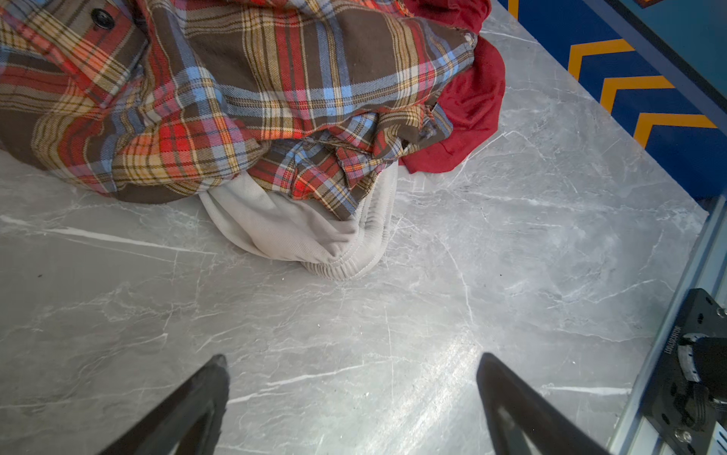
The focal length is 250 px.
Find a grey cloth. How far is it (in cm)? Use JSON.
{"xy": [300, 232], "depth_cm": 21.1}
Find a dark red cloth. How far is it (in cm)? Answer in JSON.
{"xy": [472, 99], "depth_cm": 35.5}
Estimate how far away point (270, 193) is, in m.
0.241
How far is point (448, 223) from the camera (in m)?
0.302
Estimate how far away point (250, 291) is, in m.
0.234
